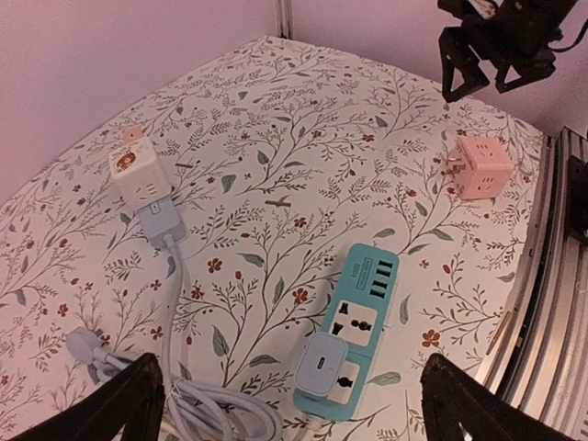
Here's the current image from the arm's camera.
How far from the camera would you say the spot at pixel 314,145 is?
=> I'd say 0.432 m.
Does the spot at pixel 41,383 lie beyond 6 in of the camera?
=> Yes.
